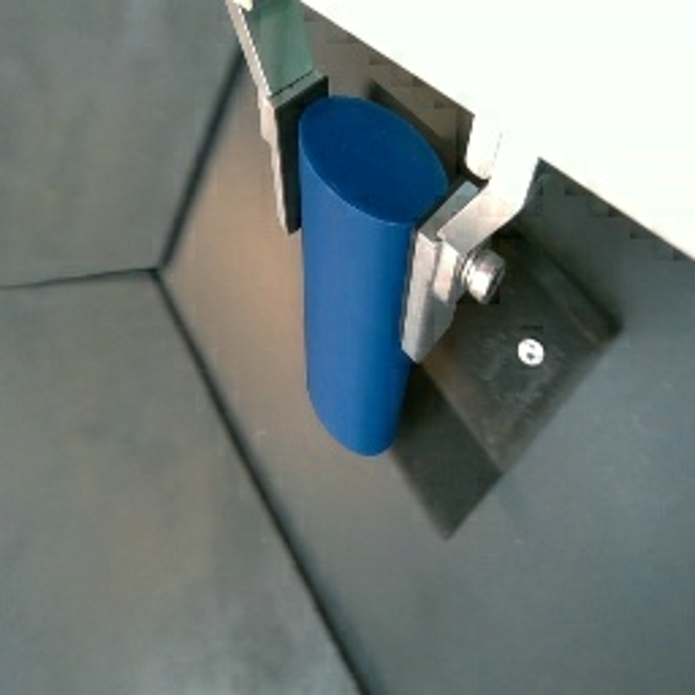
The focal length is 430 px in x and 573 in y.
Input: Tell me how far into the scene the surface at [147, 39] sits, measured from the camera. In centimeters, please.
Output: 31.5cm
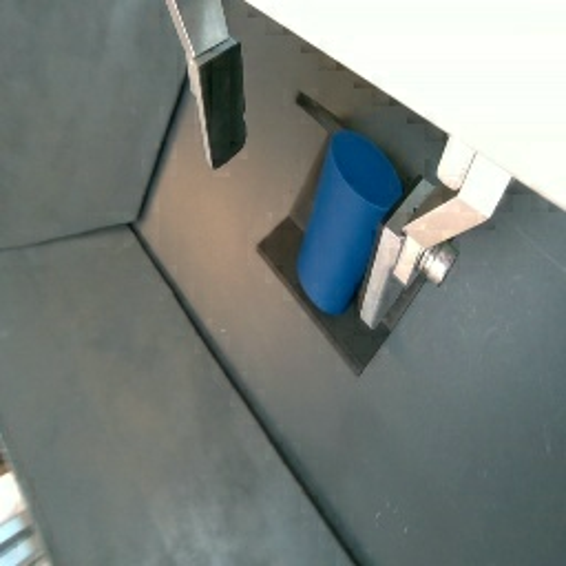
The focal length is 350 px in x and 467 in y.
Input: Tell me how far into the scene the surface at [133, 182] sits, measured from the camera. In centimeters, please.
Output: 41.0cm
